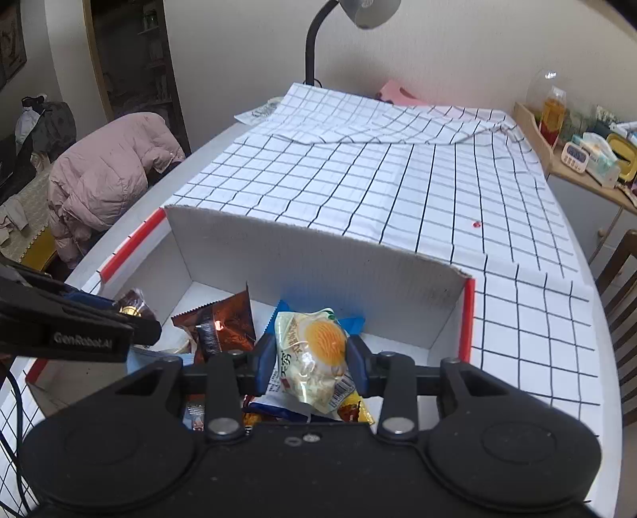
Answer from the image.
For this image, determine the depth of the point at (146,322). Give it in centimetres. 17.5
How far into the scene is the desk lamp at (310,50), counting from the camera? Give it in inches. 24.9
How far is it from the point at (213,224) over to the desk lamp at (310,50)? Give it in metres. 0.673
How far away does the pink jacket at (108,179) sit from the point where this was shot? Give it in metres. 0.728
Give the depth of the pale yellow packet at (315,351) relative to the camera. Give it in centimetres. 13.7
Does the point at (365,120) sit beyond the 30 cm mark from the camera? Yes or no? yes
